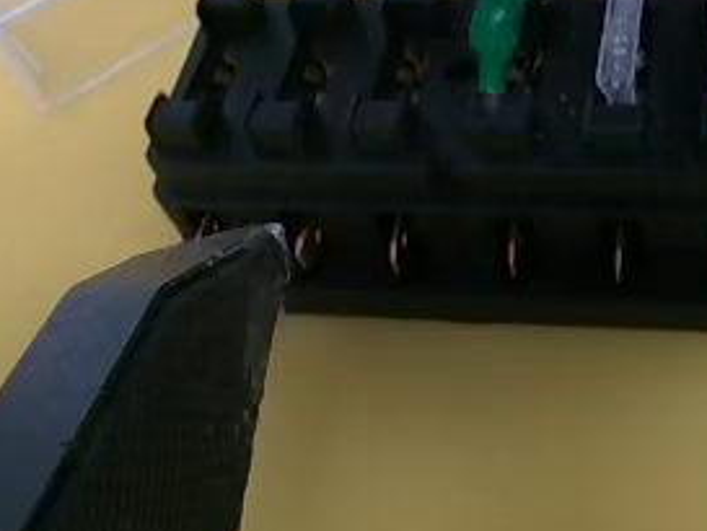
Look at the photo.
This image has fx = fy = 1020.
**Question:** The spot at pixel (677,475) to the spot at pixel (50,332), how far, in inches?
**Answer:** 3.8 inches.

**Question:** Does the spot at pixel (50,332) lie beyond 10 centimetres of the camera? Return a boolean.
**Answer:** False

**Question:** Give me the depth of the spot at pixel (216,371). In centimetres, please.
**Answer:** 8.8 centimetres.

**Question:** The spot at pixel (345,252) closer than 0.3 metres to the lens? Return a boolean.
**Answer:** True

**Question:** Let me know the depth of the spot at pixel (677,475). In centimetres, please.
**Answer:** 14.2 centimetres.

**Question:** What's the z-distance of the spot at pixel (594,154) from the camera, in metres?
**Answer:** 0.133 metres.

